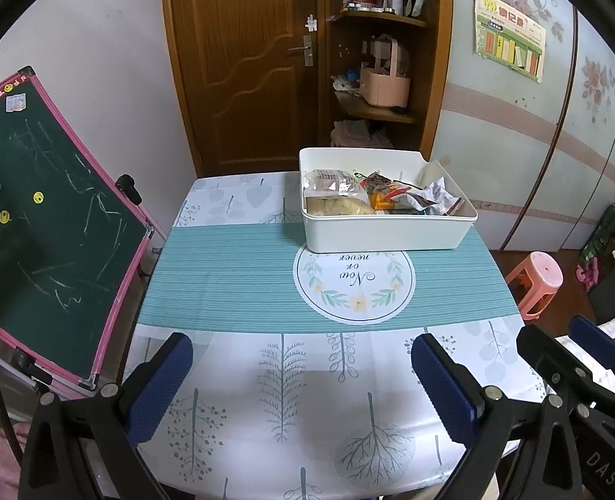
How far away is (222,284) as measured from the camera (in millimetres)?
401

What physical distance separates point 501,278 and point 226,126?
1609 millimetres

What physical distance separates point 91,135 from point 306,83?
1.13 meters

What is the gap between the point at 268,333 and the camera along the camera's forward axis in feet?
1.13

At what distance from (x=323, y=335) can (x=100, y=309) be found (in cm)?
53.0

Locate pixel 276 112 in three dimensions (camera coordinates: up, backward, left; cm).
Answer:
(82.7, -140.4, 18.1)

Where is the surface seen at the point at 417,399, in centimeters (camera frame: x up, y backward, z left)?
(-18.8, -27.2, -14.2)

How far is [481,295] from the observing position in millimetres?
376

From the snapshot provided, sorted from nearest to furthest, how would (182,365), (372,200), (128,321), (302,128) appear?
(182,365), (372,200), (128,321), (302,128)

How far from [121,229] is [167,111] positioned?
998 millimetres

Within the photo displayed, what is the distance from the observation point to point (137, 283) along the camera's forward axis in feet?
2.99

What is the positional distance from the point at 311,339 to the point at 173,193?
1.40 meters

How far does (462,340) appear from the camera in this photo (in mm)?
323

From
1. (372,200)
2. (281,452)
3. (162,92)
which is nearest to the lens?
(281,452)

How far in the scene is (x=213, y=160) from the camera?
1626 mm

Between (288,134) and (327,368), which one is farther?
(288,134)

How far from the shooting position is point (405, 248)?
0.44m

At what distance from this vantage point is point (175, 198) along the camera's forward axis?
1.41 m

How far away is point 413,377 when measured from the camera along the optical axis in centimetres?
29.3

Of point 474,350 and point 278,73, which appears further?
point 278,73

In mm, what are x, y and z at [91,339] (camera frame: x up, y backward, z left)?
(-198, -414, 492)

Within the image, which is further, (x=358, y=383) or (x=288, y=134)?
(x=288, y=134)

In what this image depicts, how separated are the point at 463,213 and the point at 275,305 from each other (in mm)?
377
